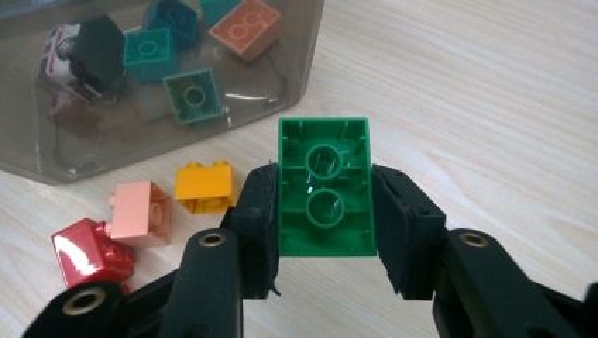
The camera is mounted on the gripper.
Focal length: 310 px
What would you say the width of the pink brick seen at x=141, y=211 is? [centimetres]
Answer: approx. 3.3 cm
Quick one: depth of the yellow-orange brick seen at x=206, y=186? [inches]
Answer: approx. 6.7 in
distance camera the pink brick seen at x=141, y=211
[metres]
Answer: approx. 0.165 m
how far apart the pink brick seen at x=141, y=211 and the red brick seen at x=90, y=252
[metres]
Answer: approx. 0.031 m
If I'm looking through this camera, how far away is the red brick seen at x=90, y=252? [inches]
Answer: approx. 6.1 in
